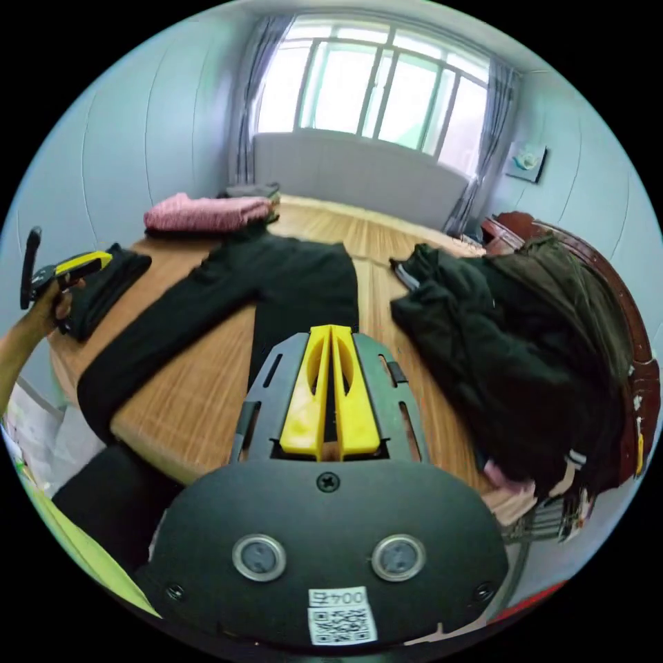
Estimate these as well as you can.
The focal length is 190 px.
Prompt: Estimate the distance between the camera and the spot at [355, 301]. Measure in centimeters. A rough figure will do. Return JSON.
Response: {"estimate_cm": 48}

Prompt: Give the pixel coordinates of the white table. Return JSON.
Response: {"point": null}

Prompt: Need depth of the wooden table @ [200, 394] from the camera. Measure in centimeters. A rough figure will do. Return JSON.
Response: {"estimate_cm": 28}

